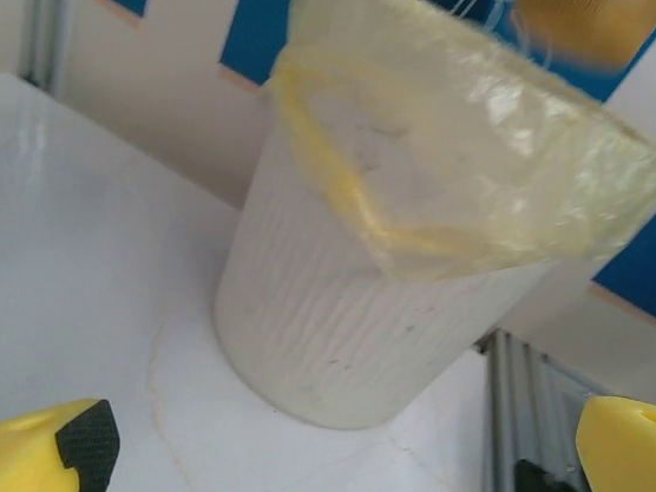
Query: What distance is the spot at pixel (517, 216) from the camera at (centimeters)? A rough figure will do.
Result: Somewhere near 22 centimeters.
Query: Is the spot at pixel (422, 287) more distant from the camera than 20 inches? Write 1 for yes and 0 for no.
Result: 0
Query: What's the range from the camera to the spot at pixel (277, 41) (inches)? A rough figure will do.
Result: It's roughly 22 inches from the lens.
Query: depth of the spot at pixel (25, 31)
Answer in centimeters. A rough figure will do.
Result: 60 centimeters, roughly.
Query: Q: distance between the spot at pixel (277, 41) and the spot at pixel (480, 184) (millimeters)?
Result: Close to 413 millimeters.
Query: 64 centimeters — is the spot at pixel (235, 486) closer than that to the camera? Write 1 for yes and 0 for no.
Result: 1
